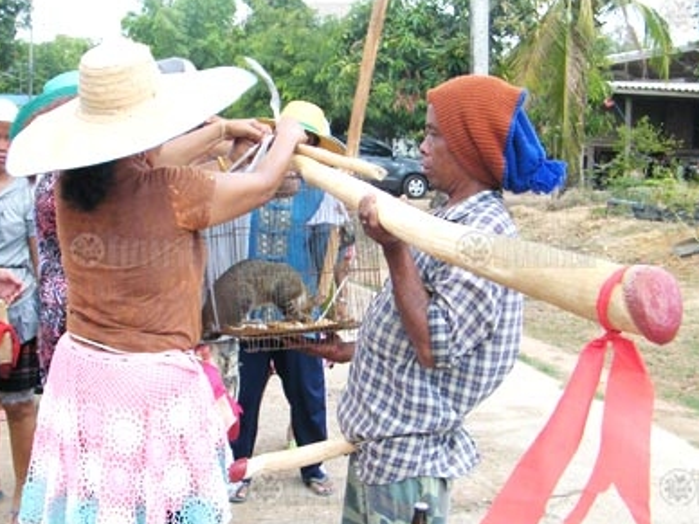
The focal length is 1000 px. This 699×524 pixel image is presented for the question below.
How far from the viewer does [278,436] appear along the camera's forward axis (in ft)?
18.6

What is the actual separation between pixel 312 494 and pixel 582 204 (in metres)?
14.2

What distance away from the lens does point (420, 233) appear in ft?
6.51

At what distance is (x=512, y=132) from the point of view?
231 cm

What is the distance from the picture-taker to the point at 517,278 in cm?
186

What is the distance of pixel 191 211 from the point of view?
2.27 m

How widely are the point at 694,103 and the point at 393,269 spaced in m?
26.5

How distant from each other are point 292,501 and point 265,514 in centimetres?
19

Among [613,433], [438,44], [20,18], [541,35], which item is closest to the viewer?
[613,433]

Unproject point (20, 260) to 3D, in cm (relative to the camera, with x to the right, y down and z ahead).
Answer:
(-139, -1, 422)

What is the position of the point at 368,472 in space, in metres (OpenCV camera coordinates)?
(0.05, 0.51, 2.42)

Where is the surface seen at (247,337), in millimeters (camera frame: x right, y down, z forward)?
(-324, 241, 3179)

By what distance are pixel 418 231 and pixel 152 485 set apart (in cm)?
91

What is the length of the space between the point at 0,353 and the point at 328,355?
1539 millimetres

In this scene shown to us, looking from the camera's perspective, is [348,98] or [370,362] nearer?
[370,362]

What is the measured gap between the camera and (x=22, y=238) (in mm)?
4212

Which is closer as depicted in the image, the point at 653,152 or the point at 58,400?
the point at 58,400

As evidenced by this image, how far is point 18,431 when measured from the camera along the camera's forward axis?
13.7 feet

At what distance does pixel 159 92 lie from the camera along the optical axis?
2362mm

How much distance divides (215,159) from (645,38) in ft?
54.7

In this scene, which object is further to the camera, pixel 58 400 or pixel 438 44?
pixel 438 44

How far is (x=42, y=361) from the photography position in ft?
13.0

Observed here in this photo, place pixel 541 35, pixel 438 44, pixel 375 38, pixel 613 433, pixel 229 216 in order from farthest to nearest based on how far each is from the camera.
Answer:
pixel 438 44 > pixel 541 35 > pixel 375 38 > pixel 229 216 > pixel 613 433
